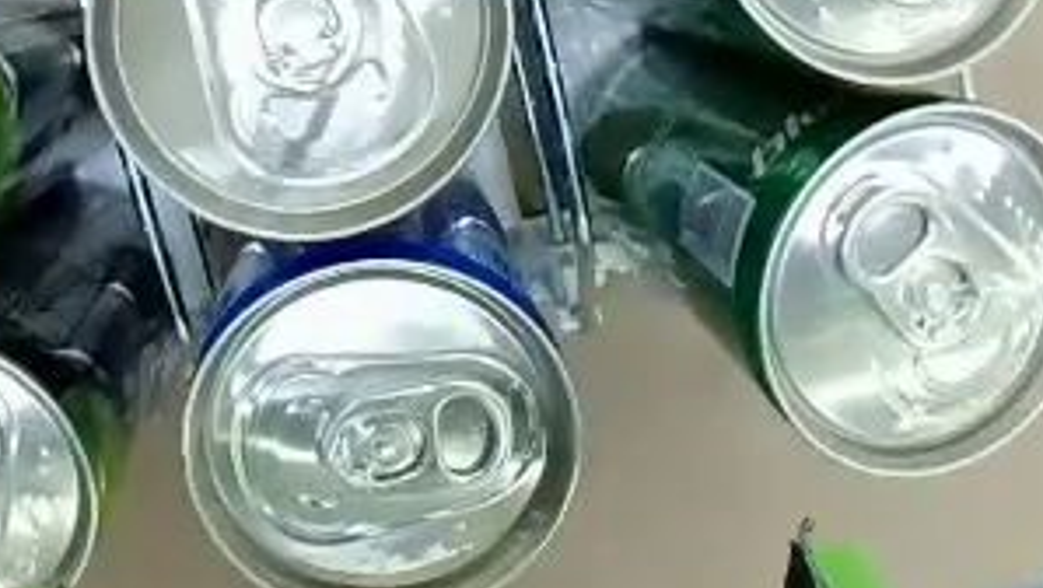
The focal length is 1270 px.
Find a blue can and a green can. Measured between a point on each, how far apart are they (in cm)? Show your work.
Blue can: pixel (383, 414), depth ≈ 15.9 cm
Green can: pixel (887, 250), depth ≈ 15.4 cm
Offset across the image ≈ 6.9 cm
Depth offset = 15.9 − 15.4 = 0.5 cm
Total distance = √(offset across the image² + depth offset²) = √(6.9² + 0.5²) = 6.9 cm
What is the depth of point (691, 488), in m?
0.315
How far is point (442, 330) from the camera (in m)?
0.157
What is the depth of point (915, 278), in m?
0.154
